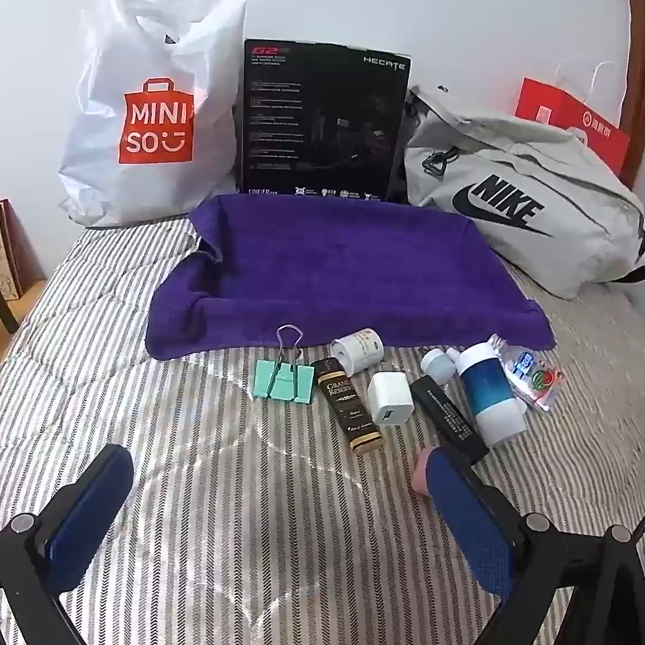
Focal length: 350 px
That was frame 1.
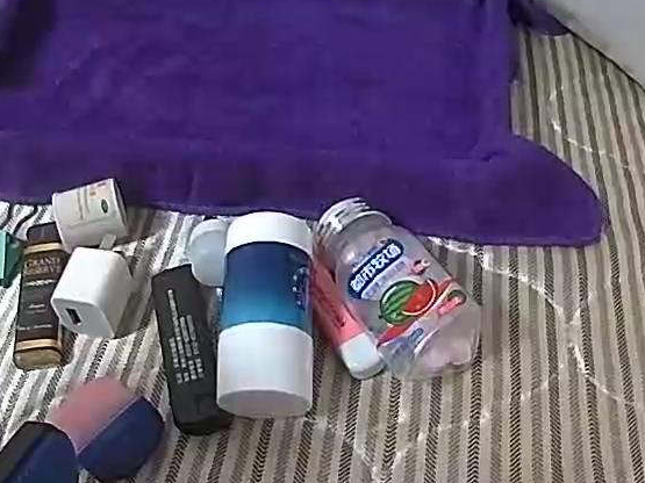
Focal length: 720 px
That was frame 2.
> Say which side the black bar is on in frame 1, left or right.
Right.
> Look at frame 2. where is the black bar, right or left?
Left.
